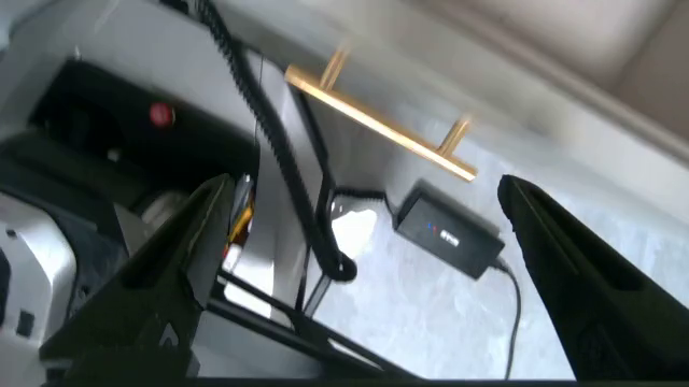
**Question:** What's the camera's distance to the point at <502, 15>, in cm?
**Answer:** 28.3

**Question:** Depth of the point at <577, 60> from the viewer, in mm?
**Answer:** 290

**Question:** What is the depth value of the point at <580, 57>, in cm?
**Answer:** 28.9

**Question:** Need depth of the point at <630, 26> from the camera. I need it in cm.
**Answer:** 27.7

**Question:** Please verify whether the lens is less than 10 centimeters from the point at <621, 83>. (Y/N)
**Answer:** N

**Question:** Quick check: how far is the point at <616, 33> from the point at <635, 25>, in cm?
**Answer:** 1.3

